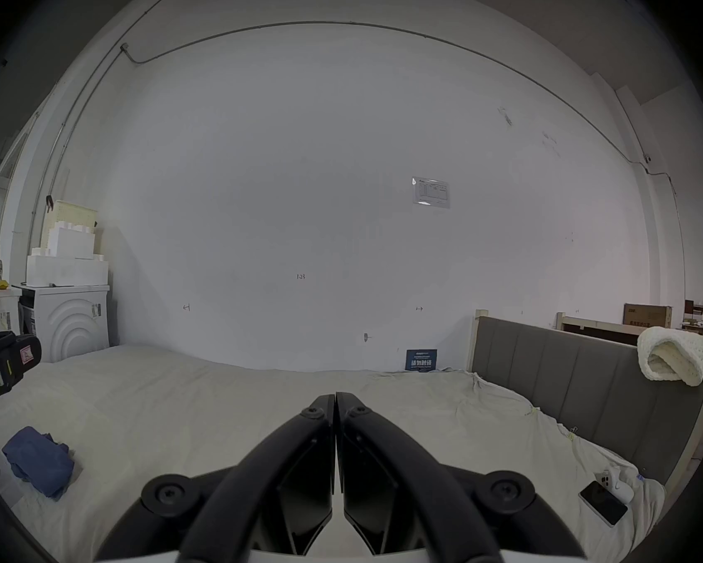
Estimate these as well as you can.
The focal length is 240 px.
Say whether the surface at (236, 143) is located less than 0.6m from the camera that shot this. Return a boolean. False
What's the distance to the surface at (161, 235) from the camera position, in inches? ~42.3in
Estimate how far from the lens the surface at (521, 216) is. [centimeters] ~126.0cm
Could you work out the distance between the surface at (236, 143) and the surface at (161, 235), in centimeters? ~70.0cm
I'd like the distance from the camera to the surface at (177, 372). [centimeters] ~79.5cm
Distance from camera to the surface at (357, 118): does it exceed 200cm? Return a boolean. False
